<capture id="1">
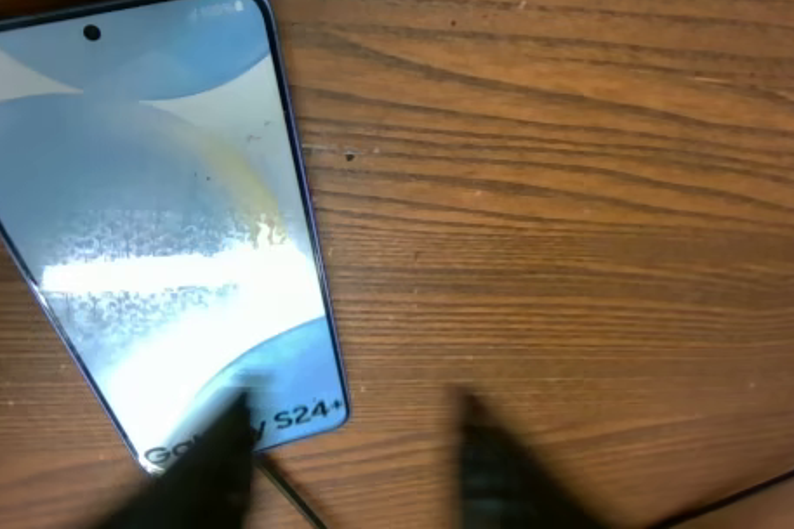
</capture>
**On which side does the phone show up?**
left

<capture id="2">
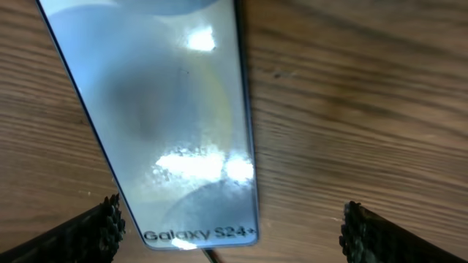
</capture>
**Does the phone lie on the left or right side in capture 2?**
left

